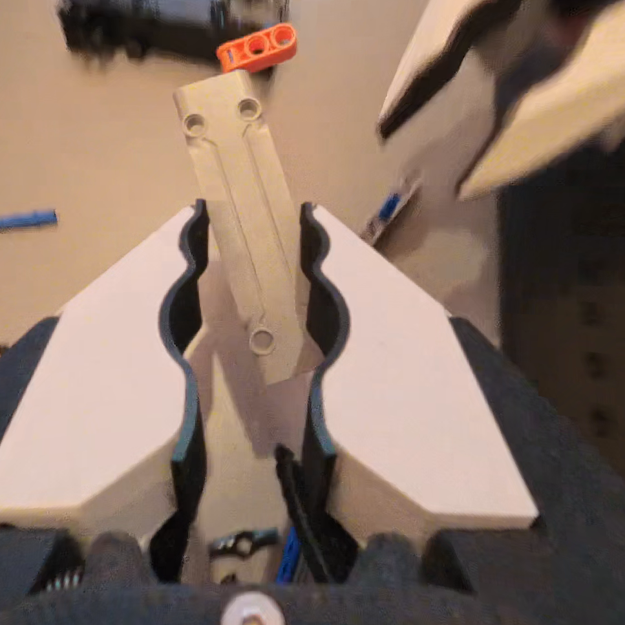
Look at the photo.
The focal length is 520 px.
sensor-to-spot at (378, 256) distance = 0.11m.
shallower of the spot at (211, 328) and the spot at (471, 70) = The spot at (211, 328).
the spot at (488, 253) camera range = 0.24m.
